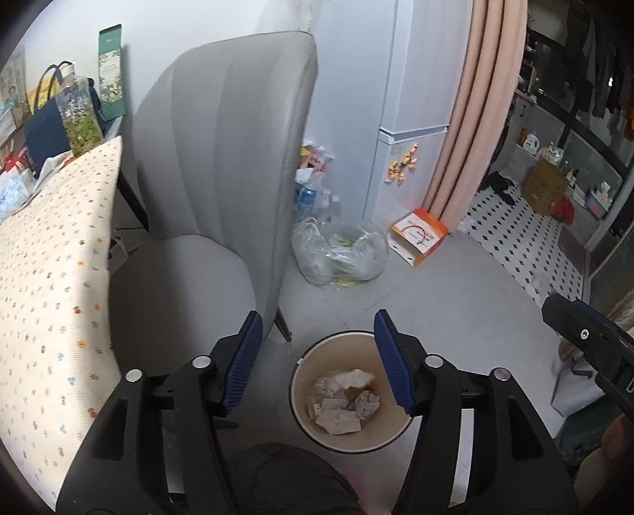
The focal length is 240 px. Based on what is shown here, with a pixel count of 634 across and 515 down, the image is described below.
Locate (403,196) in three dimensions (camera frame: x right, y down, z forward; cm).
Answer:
(38.7, -25.5, 101.6)

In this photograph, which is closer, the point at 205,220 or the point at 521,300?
the point at 205,220

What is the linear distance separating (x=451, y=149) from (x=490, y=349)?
3.022ft

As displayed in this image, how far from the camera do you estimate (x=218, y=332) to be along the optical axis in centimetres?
41.7

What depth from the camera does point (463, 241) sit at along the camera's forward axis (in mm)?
1218

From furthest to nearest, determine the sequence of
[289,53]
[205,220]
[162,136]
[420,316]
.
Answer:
1. [420,316]
2. [205,220]
3. [162,136]
4. [289,53]

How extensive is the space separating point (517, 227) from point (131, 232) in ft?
7.864

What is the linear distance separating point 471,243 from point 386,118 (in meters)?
0.946

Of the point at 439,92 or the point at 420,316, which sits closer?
the point at 439,92

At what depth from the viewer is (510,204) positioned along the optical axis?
154.6 cm

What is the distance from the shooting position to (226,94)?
13.83 inches

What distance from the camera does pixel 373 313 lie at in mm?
934

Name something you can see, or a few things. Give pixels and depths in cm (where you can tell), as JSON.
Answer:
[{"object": "orange box", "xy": [418, 238], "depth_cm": 106.2}, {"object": "clear plastic bag", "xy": [341, 253]}, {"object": "dotted cloth", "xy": [47, 277]}, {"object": "grey upholstered chair", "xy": [222, 158], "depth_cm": 40.9}, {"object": "cream round bin", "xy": [299, 370], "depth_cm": 40.7}]

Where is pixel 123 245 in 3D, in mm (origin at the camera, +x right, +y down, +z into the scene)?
(-810, -36, 785)

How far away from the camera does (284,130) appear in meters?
0.251

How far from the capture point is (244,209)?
0.413 metres

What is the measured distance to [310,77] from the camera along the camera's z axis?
0.253 m

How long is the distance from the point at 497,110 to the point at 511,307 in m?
0.941
